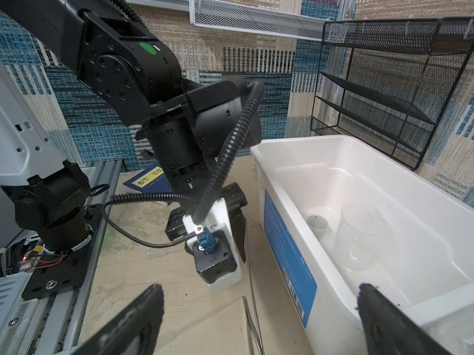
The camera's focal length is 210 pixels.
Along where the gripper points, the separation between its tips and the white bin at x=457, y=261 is 14 cm.
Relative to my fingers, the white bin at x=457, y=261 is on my right.
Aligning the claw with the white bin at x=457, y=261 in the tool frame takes 27 cm to the right and 13 cm down.
